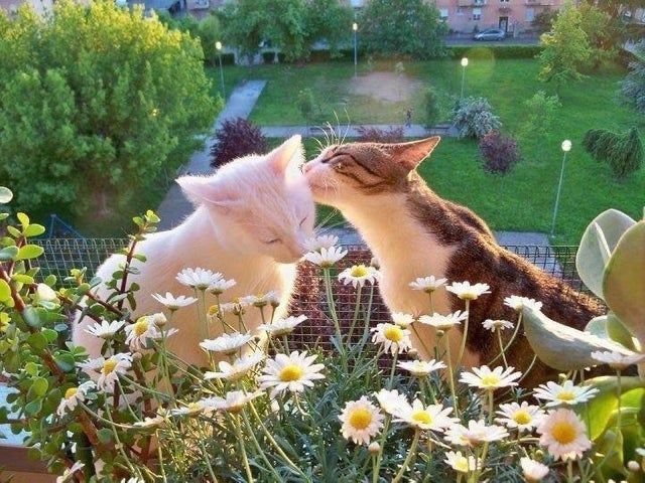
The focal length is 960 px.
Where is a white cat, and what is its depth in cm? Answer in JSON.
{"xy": [226, 243], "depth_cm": 120.2}
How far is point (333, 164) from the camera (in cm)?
127.0
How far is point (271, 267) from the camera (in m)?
1.224
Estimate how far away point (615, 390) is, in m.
0.973
